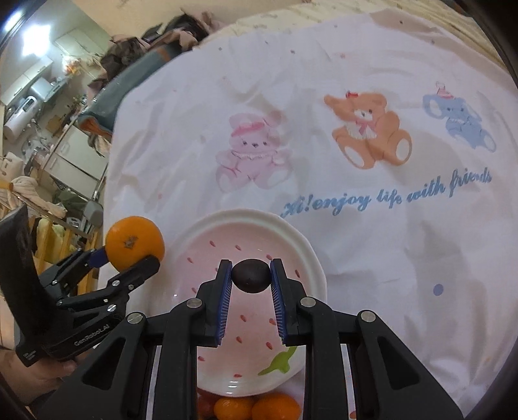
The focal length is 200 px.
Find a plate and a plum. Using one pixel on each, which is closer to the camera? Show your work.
Plate: pixel (301, 246), depth: about 17.5 cm
Plum: pixel (251, 276), depth: about 10.9 cm
Comparison: 10.9 < 17.5
Closer: plum
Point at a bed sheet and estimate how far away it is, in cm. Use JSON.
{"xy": [372, 252], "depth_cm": 15.1}
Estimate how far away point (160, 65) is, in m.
0.527
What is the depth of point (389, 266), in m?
0.140
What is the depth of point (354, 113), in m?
0.209
